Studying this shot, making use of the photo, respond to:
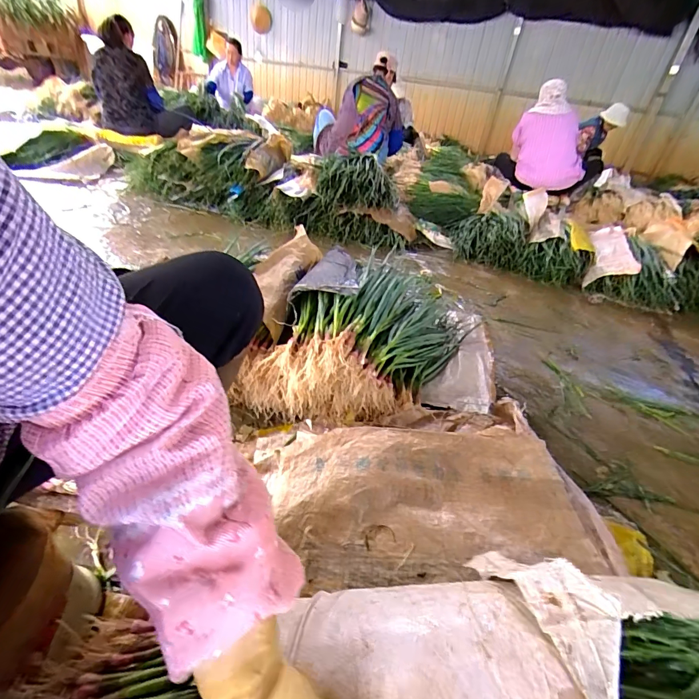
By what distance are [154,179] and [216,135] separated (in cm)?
37.3

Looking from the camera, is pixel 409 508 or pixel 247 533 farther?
pixel 409 508

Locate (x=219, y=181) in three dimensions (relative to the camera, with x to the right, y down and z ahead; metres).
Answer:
(-0.617, -0.796, 1.858)

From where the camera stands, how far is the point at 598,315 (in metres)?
1.61

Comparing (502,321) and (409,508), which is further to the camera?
(502,321)

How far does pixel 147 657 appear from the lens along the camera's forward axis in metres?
0.42

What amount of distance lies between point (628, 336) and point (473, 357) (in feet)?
2.39

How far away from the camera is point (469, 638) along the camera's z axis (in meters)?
0.34

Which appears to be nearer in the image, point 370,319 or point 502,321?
point 370,319

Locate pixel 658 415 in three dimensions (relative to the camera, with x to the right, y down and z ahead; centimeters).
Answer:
(83.3, 17.8, 105.6)

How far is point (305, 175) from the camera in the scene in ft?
6.39

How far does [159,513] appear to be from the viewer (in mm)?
239

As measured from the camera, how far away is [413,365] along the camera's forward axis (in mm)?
1035

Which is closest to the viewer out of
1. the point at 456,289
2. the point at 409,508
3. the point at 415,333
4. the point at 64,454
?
the point at 64,454

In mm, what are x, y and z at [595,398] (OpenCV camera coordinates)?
(689, 137, 1094)

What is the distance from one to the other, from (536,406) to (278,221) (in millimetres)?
1443

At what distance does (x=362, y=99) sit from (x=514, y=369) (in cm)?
207.0

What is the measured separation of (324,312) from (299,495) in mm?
437

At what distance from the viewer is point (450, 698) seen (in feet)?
1.01

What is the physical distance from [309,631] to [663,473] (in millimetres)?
898

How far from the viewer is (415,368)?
3.421 ft

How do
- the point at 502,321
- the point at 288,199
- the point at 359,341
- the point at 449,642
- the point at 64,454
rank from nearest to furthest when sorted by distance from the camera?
the point at 64,454, the point at 449,642, the point at 359,341, the point at 502,321, the point at 288,199

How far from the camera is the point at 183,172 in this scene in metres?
1.89
